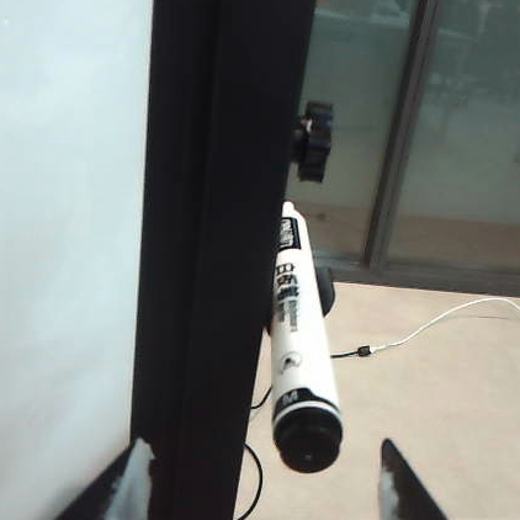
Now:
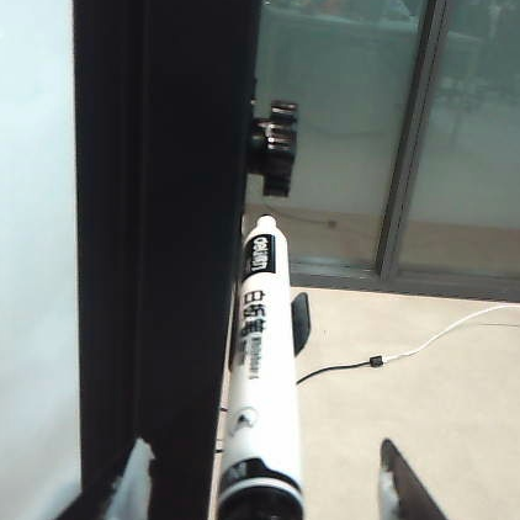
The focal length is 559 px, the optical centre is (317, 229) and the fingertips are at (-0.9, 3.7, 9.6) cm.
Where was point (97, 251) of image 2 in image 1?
[161, 229]
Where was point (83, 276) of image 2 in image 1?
[145, 252]
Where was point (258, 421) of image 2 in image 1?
[303, 362]
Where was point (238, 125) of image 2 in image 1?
[288, 121]
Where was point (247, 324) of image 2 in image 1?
[282, 290]
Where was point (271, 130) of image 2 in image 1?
[310, 125]
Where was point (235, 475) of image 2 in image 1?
[289, 399]
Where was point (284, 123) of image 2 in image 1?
[320, 120]
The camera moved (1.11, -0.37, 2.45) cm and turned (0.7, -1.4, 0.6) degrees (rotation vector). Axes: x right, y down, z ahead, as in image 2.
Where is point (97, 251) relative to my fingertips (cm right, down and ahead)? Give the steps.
Same point in image 1: (161, 229)
Lens distortion: small
Corrected for the turn = (161, 229) rotated by (-0.7, 1.4, -0.6) degrees = (176, 237)
Shift in x = 176 - 97 = 79 px
Pixels from centre = 176 - 317 = -141 px
Depth = (focal length * move right - pixels from centre * move ahead) / shift = (559 * 1.11 - (-141) * 2.45) / 79 = (620.49 - (-345.45)) / 79 = 965.94 / 79 = 12.2 cm
Right of the camera = (x - centre x) * depth / focal length = (97 - 317) * 12.2 / 559 = -4.8 cm
Down from the camera = (y - centre y) * depth / focal length = (251 - 229) * 12.2 / 559 = 0.5 cm
Offset = (right, down, depth) - fingertips = (-4.8, 0.5, 12.2) - (-0.9, 3.7, 9.6) = (-3.9, -3.2, 2.6) cm
If I closed now, would that point be between the fingertips? no
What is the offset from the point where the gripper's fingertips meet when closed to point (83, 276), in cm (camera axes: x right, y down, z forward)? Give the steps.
Same point in image 1: (145, 252)
Lens distortion: small
Corrected for the turn = (145, 252) rotated by (-0.7, 1.4, -0.6) degrees = (160, 260)
Shift in x = 160 - 83 = 77 px
Pixels from centre = 160 - 317 = -157 px
Depth = (focal length * move right - pixels from centre * move ahead) / shift = (559 * 1.11 - (-157) * 2.45) / 77 = (620.49 - (-384.65)) / 77 = 1005.14 / 77 = 13.1 cm
Right of the camera = (x - centre x) * depth / focal length = (83 - 317) * 13.1 / 559 = -5.5 cm
Down from the camera = (y - centre y) * depth / focal length = (276 - 229) * 13.1 / 559 = 1.1 cm
Offset = (right, down, depth) - fingertips = (-5.5, 1.1, 13.1) - (-0.9, 3.7, 9.6) = (-4.6, -2.6, 3.5) cm
If I closed now, would that point be between the fingertips? no
